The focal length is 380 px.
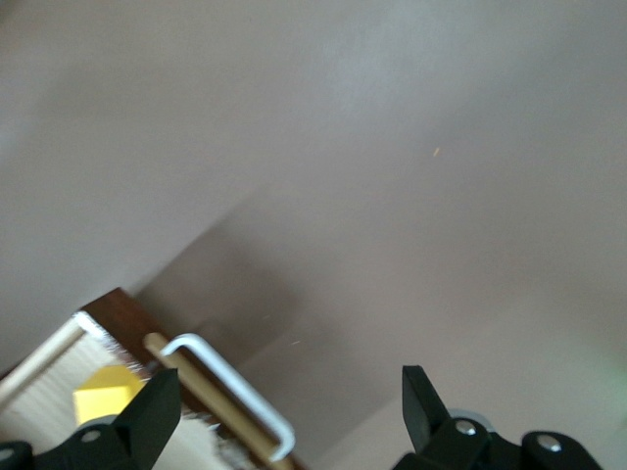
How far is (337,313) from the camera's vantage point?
1.707 ft

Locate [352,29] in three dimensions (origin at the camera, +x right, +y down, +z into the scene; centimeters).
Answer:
(4.4, -25.1, 45.7)

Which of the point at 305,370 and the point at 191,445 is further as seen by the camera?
the point at 305,370

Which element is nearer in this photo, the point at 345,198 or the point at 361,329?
the point at 345,198

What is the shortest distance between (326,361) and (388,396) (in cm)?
10.4

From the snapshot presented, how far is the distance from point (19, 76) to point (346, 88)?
39.9 cm

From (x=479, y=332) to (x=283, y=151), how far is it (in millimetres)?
366

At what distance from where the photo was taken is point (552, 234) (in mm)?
506

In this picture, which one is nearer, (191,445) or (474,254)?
(191,445)

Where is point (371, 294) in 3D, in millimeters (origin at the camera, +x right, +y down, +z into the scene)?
(76, 79, 516)

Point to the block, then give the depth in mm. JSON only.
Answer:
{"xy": [106, 398], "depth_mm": 355}

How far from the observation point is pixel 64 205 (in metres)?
0.484

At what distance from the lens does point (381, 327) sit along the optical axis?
525 mm

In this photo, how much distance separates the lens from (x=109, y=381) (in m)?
0.369

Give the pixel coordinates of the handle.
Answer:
(230, 387)

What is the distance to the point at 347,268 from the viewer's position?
1.672ft

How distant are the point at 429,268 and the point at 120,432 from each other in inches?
17.80

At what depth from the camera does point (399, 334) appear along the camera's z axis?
527 millimetres

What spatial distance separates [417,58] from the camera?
464mm
